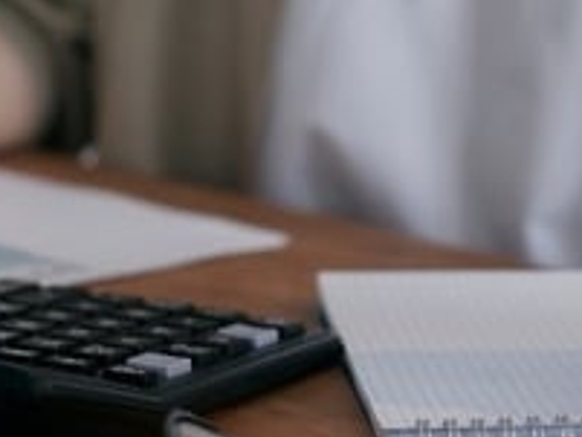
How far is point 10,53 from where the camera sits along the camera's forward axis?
1343 millimetres

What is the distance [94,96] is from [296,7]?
0.17 meters

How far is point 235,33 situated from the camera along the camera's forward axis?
1376mm

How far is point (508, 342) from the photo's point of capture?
0.88 meters

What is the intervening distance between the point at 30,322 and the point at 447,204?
0.50m

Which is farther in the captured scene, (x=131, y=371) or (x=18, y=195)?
(x=18, y=195)

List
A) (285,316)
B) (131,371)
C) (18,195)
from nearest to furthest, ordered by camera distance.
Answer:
(131,371) → (285,316) → (18,195)

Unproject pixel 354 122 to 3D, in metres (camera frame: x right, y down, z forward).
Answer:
(0.03, -0.05, 1.28)

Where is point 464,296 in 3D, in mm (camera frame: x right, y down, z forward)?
(69, 31, 952)

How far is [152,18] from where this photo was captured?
1.39 m

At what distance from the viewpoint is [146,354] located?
790 millimetres

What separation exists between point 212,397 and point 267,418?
0.03 meters

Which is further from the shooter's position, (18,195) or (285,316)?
(18,195)

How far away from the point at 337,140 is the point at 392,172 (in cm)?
4

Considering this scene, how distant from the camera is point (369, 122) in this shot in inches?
50.4

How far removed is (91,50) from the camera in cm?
144

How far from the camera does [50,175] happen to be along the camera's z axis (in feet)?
4.14

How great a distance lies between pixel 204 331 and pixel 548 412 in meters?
0.13

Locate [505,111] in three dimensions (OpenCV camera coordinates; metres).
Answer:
(0.11, -0.06, 1.25)

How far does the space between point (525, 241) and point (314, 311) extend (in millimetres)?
299

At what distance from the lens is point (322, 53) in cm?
130

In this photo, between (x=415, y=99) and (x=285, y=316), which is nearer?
(x=285, y=316)

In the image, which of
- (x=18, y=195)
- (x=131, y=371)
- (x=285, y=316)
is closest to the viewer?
(x=131, y=371)
